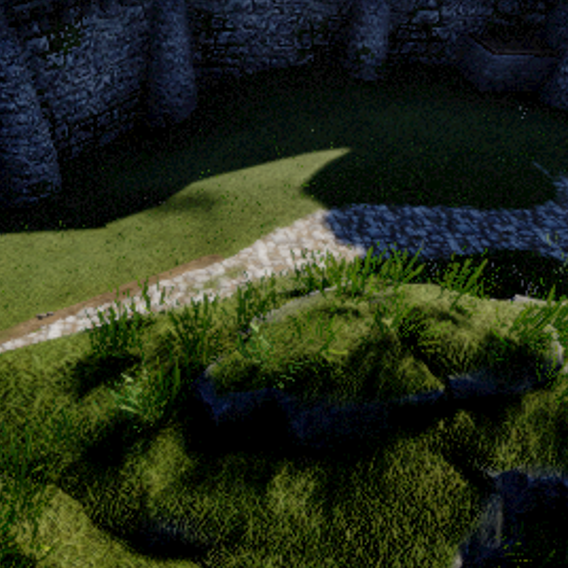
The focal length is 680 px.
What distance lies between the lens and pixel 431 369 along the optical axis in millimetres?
7691

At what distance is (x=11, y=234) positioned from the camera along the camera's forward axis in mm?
20834

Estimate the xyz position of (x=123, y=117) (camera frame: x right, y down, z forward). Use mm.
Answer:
(-6677, -6714, 27507)

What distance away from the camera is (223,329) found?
8.72 m

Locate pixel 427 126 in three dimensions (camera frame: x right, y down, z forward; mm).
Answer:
(5038, -5755, 26952)

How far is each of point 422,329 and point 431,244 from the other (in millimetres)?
12537

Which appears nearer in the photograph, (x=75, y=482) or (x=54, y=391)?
(x=75, y=482)

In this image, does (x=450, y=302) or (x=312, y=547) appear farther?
(x=450, y=302)

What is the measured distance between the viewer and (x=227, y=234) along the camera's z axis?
19955 mm

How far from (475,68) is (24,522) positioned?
2946cm

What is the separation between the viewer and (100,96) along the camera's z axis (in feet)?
84.3

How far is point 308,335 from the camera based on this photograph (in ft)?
24.8

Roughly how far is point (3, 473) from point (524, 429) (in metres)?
5.44

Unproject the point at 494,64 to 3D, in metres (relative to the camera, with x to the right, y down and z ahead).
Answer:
(8.30, -8.86, 30.41)

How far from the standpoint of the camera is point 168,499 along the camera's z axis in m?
6.40

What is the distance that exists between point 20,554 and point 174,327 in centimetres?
346

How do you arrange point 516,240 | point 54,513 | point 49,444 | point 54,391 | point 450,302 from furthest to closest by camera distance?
point 516,240
point 450,302
point 54,391
point 49,444
point 54,513

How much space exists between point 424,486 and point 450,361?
56.7 inches

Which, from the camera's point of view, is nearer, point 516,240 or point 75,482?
point 75,482

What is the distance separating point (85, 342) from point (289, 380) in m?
2.83

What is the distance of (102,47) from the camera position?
24747 mm

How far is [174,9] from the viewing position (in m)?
26.5

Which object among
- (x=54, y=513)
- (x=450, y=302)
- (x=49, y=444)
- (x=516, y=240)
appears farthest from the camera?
(x=516, y=240)
